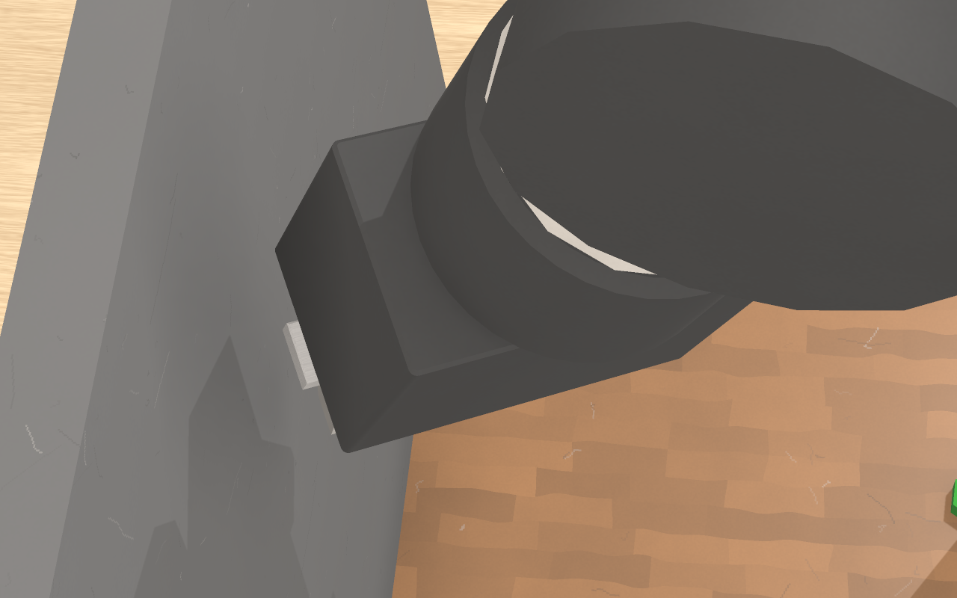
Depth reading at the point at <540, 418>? 73.8 centimeters.
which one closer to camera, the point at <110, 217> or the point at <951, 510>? The point at <110, 217>.
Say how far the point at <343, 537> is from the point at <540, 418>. 13.5 centimeters.
